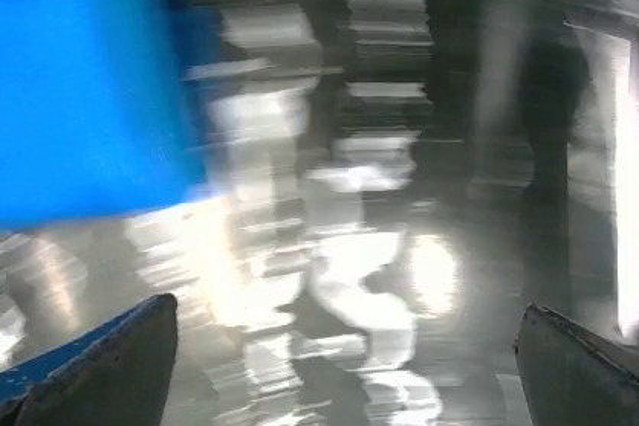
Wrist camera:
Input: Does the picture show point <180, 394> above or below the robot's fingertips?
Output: In the picture, point <180, 394> is below the robot's fingertips.
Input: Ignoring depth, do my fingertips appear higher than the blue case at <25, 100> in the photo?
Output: No.
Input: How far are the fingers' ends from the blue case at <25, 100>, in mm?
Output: About 132 mm straight-line.
